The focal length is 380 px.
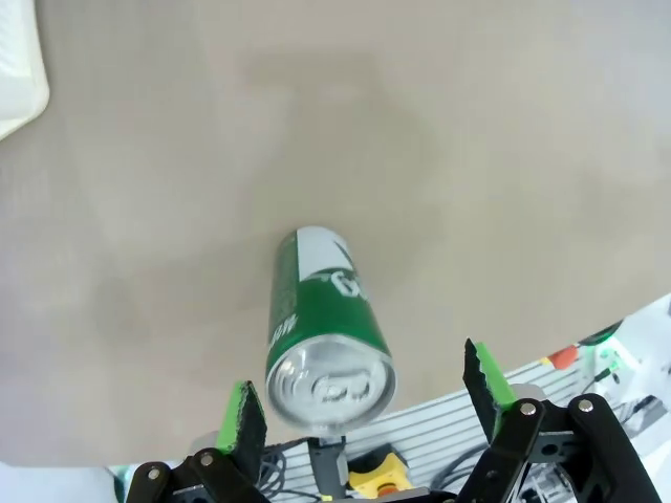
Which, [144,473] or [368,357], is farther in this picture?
[368,357]

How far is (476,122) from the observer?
23.7 cm

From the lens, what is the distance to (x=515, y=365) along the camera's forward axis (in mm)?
338

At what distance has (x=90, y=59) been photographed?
7.06 inches

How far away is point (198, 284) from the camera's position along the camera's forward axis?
10.10 inches

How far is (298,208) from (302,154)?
0.035 meters

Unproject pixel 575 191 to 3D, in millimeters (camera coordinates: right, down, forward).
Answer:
(193, -66, 270)

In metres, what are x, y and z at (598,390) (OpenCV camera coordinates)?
(0.451, 0.212, 0.540)

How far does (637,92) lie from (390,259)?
278mm

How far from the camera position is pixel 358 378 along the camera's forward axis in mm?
141

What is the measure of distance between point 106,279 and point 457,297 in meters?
0.272

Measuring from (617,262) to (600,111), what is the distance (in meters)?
0.153

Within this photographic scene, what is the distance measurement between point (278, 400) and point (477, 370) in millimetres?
76

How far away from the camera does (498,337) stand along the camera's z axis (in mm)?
319

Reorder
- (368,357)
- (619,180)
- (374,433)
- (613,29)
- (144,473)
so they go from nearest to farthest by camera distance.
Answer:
1. (144,473)
2. (368,357)
3. (613,29)
4. (619,180)
5. (374,433)

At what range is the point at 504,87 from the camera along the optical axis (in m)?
0.228

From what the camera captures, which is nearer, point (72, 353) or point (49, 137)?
point (49, 137)

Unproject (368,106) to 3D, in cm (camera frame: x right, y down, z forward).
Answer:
(1.6, -10.4, 22.4)

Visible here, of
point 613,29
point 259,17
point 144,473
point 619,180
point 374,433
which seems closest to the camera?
point 144,473

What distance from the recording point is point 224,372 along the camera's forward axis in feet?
0.954

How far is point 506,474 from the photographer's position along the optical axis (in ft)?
0.223

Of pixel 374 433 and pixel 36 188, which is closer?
pixel 36 188

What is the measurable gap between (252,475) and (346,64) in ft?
0.725
